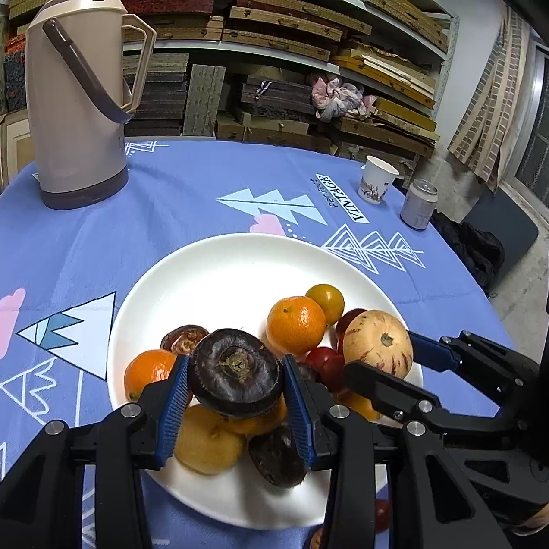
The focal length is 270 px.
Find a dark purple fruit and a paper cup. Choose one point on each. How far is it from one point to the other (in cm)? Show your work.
Dark purple fruit: at (233, 374), depth ~ 10.6 cm
Paper cup: at (380, 174), depth ~ 41.3 cm
Difference across the image ~ 37.8 cm
Depth difference = 41.3 - 10.6 = 30.7 cm
Distance = sqrt(difference across the image**2 + depth difference**2) = sqrt(37.8**2 + 30.7**2) = 48.7 cm
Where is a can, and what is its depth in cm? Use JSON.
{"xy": [423, 195], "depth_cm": 38.0}
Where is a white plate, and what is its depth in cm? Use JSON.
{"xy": [224, 281], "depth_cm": 25.4}
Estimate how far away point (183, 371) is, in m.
0.105
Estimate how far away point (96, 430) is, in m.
0.071
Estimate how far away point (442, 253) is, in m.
0.394
